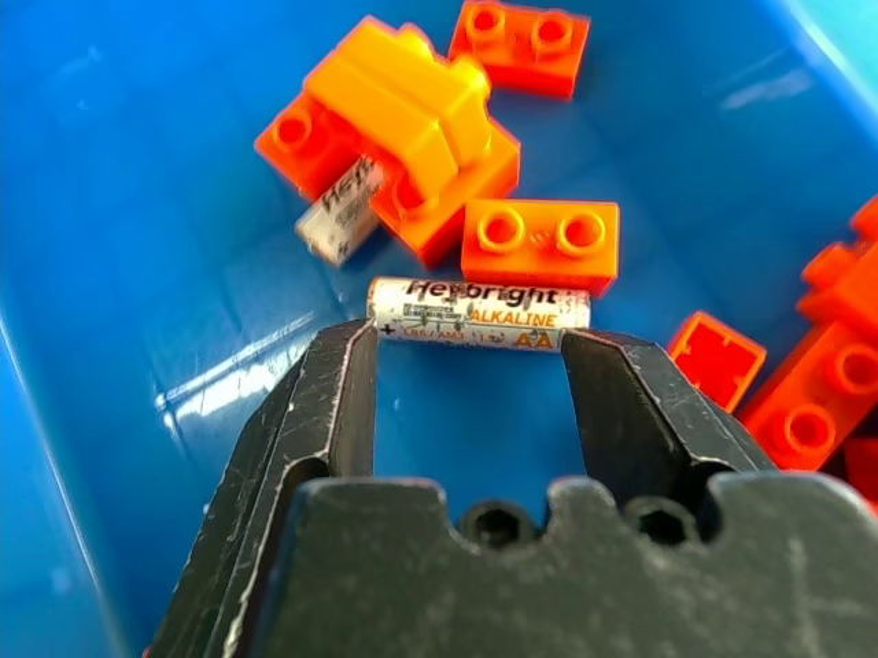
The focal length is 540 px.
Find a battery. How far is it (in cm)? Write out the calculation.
Location: (479, 313)
Edge pixels: (366, 306), (589, 322)
Size in the image = √((589 - 366)² + (322 - 306)²) = 224 px
Physical size ≈ 4.9 cm
Depth = focal length × physical size / size in the image = 540 × 4.9 / 224 = 11.8 cm
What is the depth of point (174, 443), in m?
0.13
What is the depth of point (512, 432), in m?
0.12
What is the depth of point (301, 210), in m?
0.14
